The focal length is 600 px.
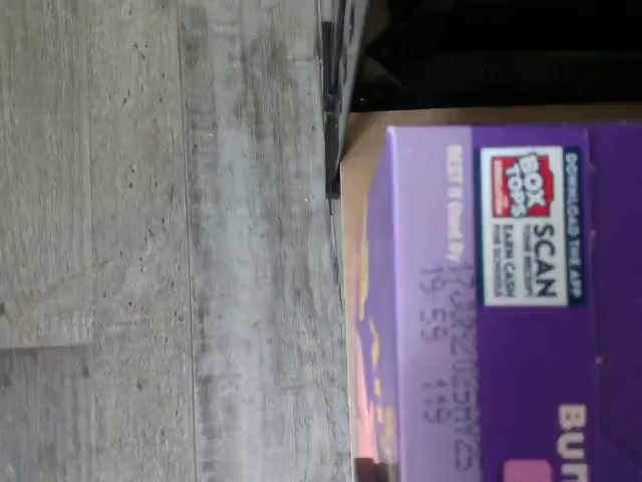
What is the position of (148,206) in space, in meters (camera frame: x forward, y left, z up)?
(0.367, 0.109, 0.028)

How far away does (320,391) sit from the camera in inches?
14.33

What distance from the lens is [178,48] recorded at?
375 mm

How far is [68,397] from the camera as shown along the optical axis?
35.6 centimetres

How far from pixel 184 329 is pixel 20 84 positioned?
0.586 ft

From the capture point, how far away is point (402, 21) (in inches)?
8.87

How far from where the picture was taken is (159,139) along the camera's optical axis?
371 mm

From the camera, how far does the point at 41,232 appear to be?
1.192 feet

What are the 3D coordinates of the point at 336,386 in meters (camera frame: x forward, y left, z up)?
(0.365, -0.004, -0.081)

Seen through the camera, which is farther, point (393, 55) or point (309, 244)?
point (309, 244)

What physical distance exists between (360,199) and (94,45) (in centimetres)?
20.2

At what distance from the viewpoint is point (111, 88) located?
371mm

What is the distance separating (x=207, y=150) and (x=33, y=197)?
0.106 meters

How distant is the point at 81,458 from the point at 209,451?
0.073 m

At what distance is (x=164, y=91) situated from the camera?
0.373 m

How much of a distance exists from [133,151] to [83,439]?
172 mm

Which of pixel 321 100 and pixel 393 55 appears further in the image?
pixel 321 100

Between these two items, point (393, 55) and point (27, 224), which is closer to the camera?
point (393, 55)

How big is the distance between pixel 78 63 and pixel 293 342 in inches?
8.44

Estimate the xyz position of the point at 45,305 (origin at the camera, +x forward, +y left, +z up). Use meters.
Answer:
(0.360, 0.168, -0.032)

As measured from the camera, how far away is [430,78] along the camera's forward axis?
0.827 feet
